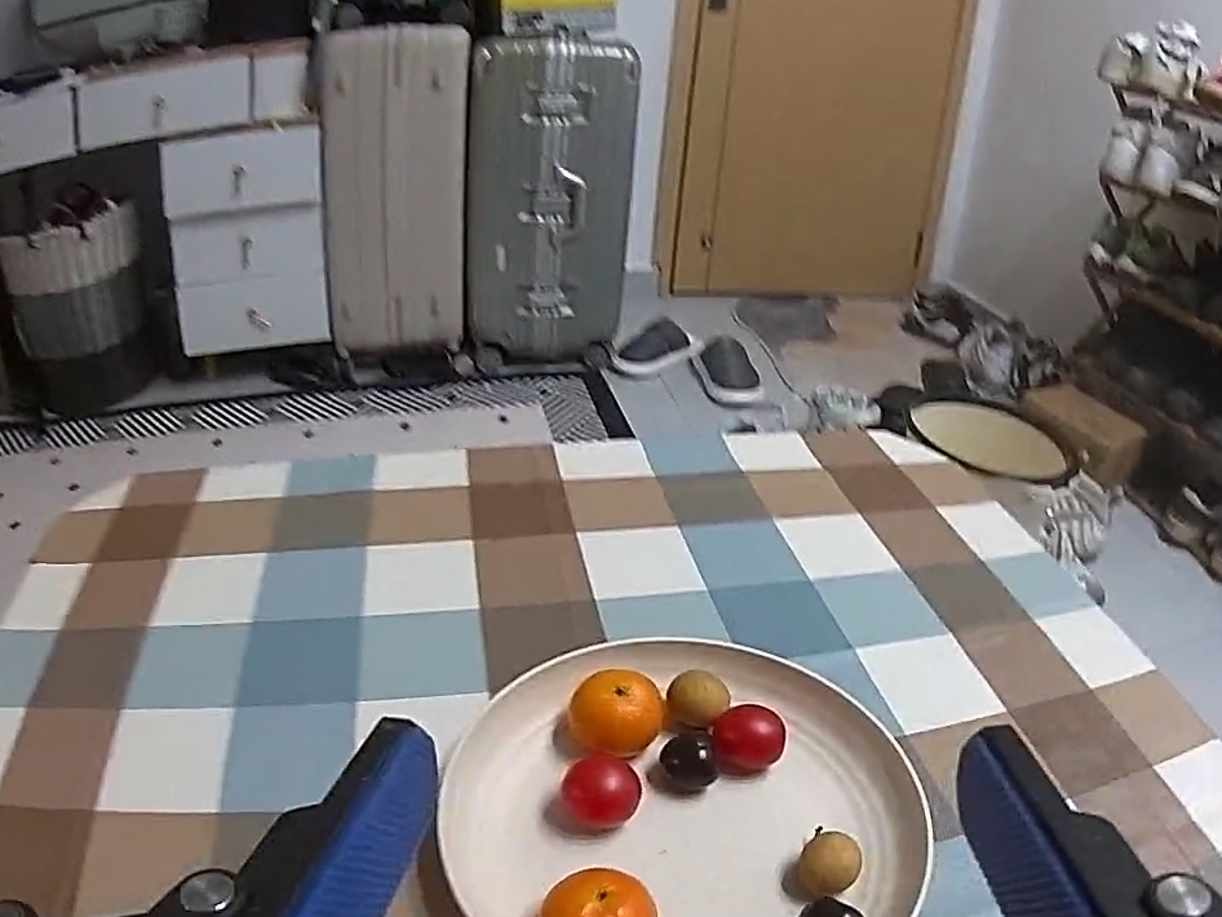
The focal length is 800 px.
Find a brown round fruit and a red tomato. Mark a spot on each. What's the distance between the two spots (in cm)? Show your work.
Brown round fruit: at (700, 694), depth ≈ 35.6 cm
Red tomato: at (600, 792), depth ≈ 30.2 cm
Gap in the image plane ≈ 5.0 cm
Depth gap = 35.6 - 30.2 = 5.4 cm
Straight-line distance = sqrt(gap in the image plane^2 + depth gap^2) = sqrt(5.0^2 + 5.4^2) = 7.4 cm
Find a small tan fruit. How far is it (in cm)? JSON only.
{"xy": [829, 863], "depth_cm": 28.6}
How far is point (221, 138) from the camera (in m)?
1.26
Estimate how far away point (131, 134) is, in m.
1.17
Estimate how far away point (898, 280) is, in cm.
258.0
